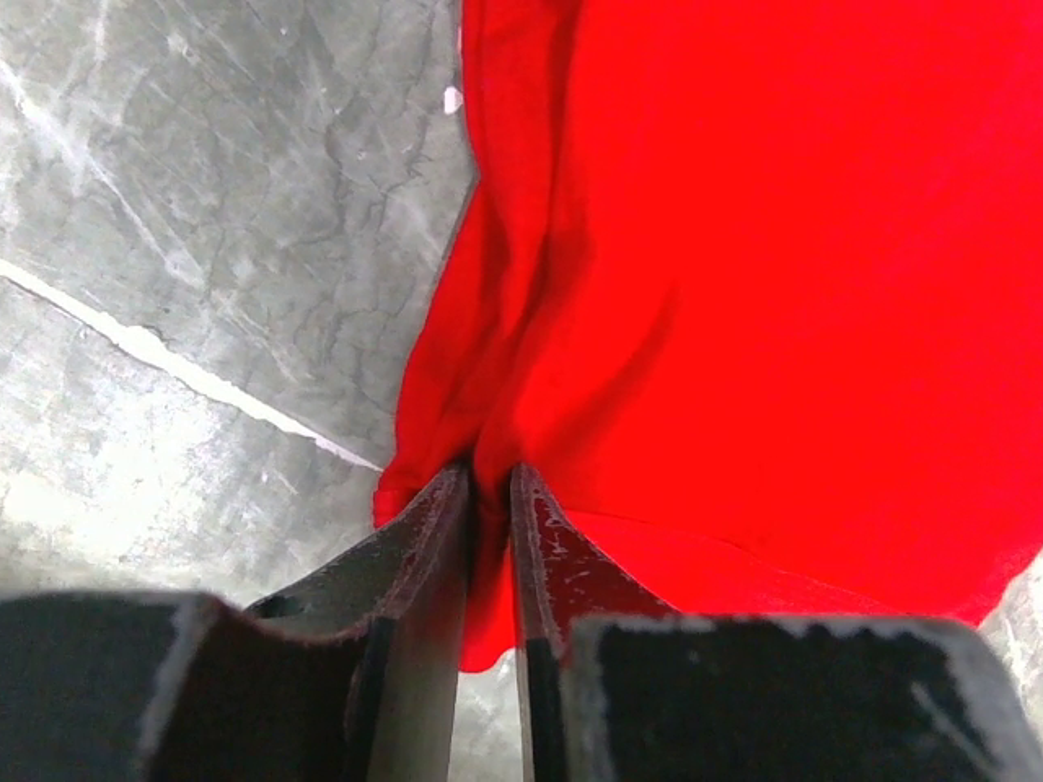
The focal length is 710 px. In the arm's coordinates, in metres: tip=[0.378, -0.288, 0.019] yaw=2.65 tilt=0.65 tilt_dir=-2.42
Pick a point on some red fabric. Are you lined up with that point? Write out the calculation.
Red fabric: at (828, 264)
Where the gripper would land if it went straight down: (489, 477)
Error right in the image ≈ 0.073 m
Error up in the image ≈ 0.045 m
Image right, in the arm's axes = (cos(yaw), sin(yaw)) = (cos(2.65), sin(2.65)) = (-0.882, 0.472)
Image up, in the arm's axes = (-sin(yaw), cos(yaw)) = (-0.472, -0.882)
Move = error right × image right + error up × image up = 0.073 × (-0.882, 0.472) + 0.045 × (-0.472, -0.882) = (-0.086, -0.005) m
Goal = tip + move = (0.378, -0.288) + (-0.086, -0.005) = (0.292, -0.293) m
Length of the move = √((-0.086)² + (-0.005)²) = 0.086 m
Lined up (within 0.02 m)? 0.086 ≥ 0.02, so no
